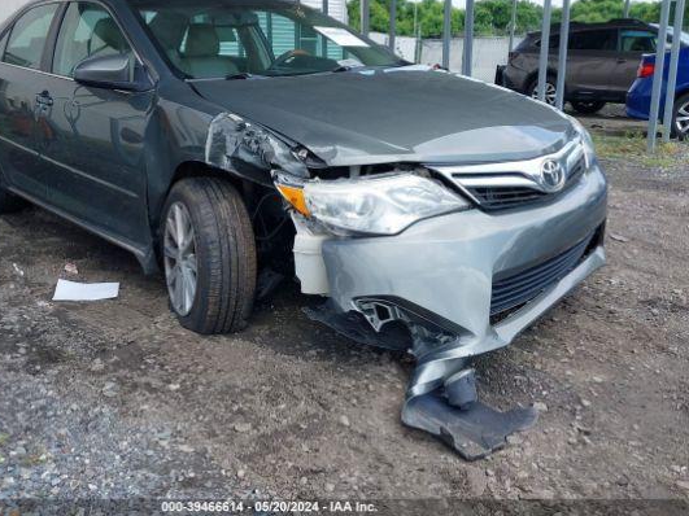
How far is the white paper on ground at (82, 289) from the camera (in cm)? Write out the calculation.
Edges: (54, 290), (119, 291)
True size ≈ 36.3 cm
Size in pixels = √((119 - 54)² + (291 - 290)²) = 65 px
Focal length ≈ 680 px
Distance = focal length × true size / size in pixels = 680 × 36.3 / 65 = 379.8 cm
